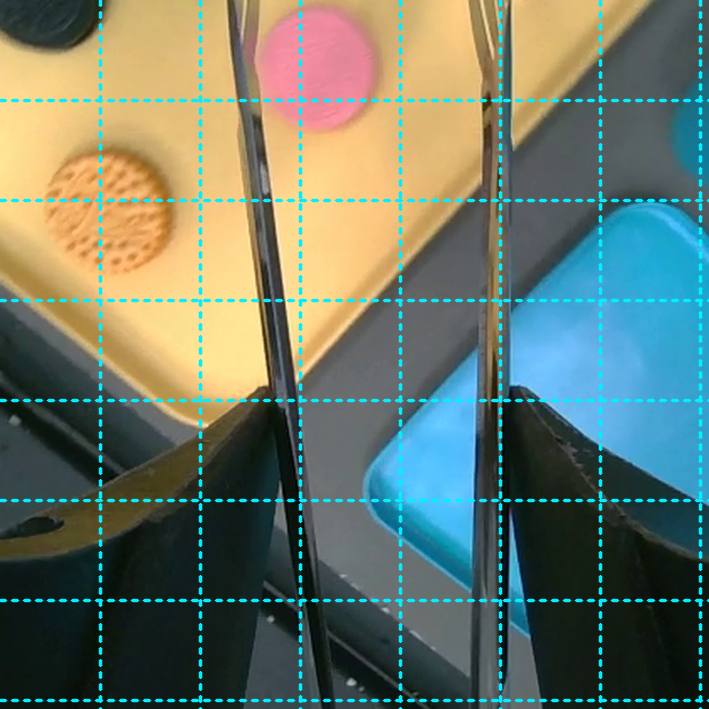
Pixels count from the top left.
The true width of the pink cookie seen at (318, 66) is 1.8 inches.
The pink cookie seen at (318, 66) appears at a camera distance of 9.8 inches.
